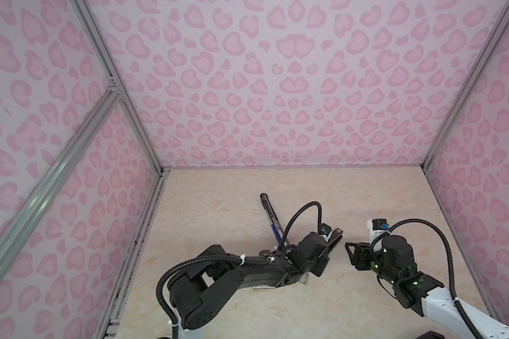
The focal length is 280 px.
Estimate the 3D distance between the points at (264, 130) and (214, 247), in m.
0.69
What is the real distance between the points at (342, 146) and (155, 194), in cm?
80.8
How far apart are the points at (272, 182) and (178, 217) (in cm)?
39.7
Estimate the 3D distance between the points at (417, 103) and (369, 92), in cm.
19.4
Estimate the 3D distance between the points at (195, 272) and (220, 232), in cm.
52.8
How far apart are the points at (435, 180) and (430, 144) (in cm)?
16.1
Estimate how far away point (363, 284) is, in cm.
90.2
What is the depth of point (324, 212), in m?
1.09
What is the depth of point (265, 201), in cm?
108.0
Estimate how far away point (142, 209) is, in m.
1.14
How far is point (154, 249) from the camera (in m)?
0.99
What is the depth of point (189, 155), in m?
1.21
